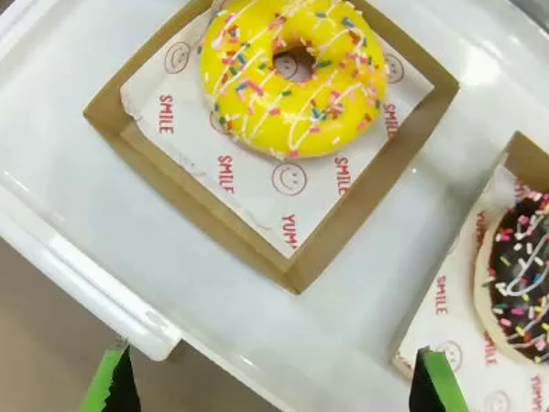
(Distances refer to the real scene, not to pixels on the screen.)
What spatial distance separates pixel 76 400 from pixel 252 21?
0.679 ft

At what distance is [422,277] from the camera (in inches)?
10.28

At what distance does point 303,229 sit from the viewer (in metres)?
0.25

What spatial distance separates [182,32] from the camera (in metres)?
0.24

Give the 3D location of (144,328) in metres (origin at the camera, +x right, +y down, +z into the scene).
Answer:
(-0.057, 0.054, 0.213)

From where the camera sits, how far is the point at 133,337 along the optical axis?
0.21 metres

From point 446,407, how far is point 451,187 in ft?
0.60

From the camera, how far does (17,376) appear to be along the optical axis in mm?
223

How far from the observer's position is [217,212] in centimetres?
24.5

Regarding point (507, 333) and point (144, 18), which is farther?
point (144, 18)

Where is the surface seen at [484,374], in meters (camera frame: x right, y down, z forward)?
(0.115, 0.090, 0.248)

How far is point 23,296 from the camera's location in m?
0.23

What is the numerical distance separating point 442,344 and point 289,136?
132 millimetres

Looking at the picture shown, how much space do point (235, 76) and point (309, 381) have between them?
152 millimetres

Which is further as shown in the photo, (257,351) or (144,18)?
(144,18)

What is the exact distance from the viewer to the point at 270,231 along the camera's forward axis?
0.821 ft

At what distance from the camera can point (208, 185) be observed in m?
0.25

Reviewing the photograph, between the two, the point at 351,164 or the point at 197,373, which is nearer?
the point at 197,373

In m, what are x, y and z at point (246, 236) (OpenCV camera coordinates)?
(-0.013, 0.015, 0.245)

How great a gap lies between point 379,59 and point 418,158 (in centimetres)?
6.0

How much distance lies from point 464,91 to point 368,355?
0.16m
